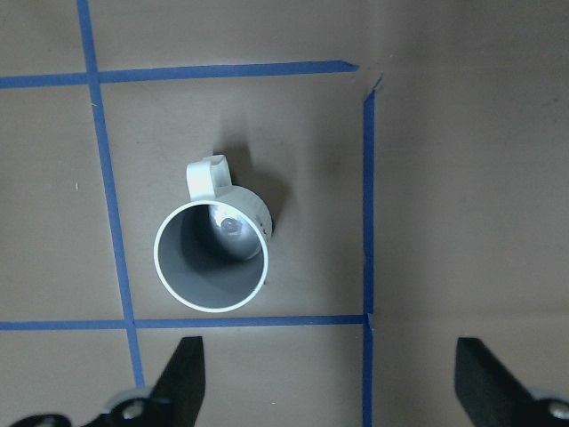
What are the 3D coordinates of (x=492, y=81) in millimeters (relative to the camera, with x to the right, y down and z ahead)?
(177, -115, 354)

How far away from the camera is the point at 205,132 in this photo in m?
0.373

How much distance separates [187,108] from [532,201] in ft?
1.070

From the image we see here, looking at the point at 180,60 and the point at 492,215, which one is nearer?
the point at 180,60

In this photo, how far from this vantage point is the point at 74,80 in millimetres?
365

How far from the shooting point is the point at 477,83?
1.164 feet

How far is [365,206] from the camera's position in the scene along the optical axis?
385mm

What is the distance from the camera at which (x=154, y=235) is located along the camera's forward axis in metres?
0.400

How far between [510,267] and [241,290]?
0.851ft

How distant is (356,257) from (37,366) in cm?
35.5

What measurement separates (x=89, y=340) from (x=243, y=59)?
32.2 cm

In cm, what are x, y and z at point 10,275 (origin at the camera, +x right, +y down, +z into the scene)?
(-27.9, 6.1, 41.4)

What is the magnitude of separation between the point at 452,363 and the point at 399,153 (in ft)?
0.735

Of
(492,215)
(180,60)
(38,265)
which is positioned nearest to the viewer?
(180,60)

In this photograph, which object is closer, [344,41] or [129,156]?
[344,41]

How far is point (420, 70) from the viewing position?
0.354 meters

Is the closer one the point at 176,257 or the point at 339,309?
the point at 176,257

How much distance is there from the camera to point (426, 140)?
368 millimetres

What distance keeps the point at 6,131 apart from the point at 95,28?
12.8 cm

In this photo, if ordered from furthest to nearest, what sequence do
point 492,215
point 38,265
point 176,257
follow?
point 38,265, point 492,215, point 176,257

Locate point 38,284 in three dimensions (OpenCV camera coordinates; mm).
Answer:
(-251, 70, 415)

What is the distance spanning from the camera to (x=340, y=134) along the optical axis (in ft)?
1.213

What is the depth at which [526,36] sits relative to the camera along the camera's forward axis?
1.132 feet
